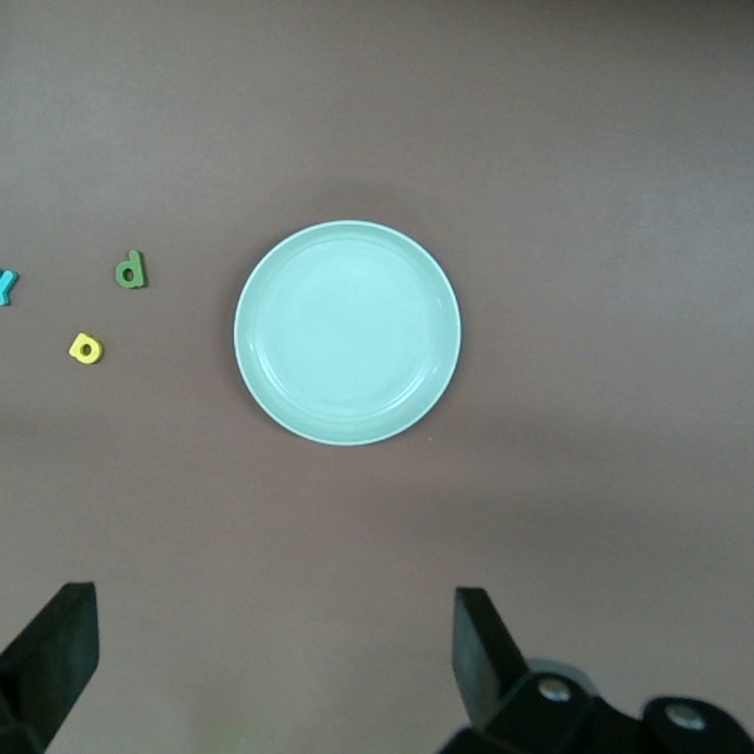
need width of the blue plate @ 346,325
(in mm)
Width-wise, the blue plate @ 346,325 comes in at 198 mm.
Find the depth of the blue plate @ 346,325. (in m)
Measured from the camera, the blue plate @ 346,325 is 0.554 m away.
